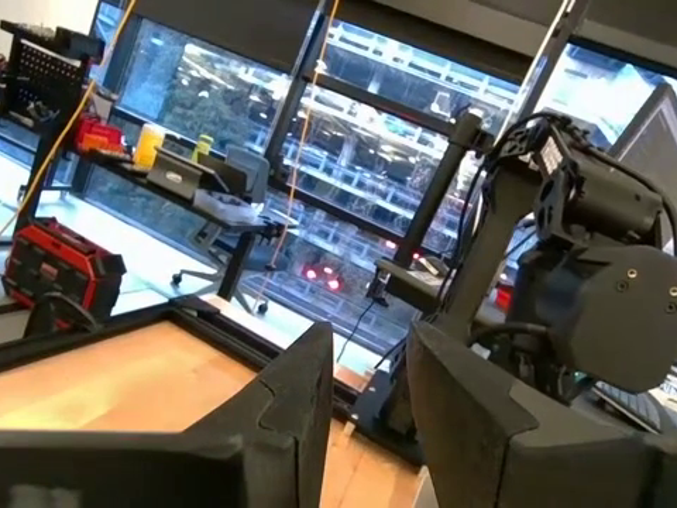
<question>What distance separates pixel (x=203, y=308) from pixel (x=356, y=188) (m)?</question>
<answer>2.761 meters</answer>
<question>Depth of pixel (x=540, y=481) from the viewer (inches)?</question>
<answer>2.0 inches</answer>
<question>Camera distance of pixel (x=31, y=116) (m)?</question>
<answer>2.016 meters</answer>
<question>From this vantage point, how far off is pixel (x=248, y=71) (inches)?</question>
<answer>134.9 inches</answer>
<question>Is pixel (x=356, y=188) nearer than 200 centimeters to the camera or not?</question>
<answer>no</answer>
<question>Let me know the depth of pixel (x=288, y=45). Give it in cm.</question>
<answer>330.4 centimeters</answer>
